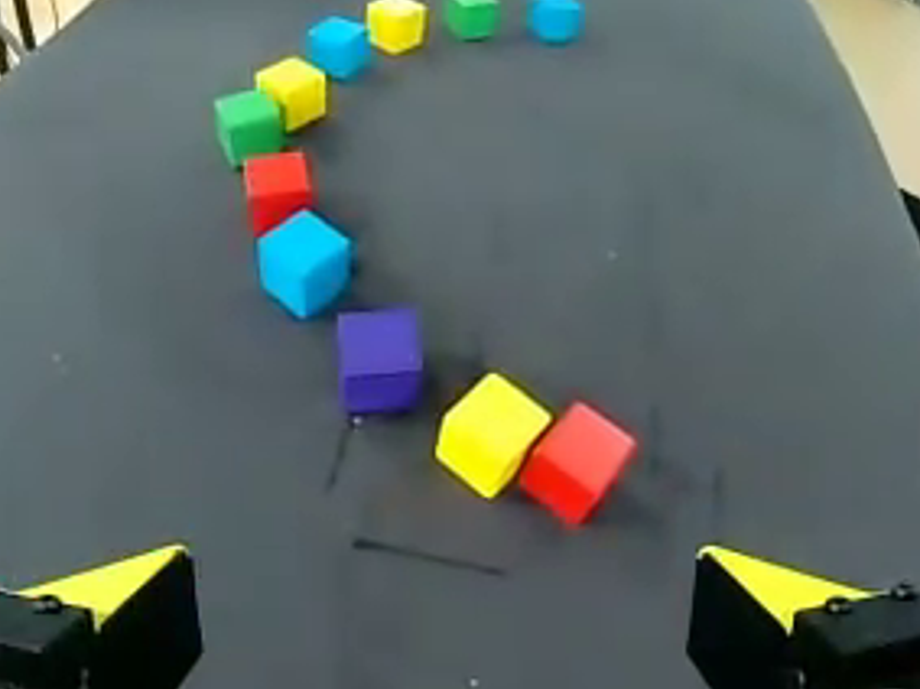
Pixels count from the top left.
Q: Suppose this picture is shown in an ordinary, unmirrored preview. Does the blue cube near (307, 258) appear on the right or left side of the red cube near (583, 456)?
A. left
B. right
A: A. left
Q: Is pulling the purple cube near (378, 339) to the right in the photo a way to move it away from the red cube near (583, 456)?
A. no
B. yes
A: A. no
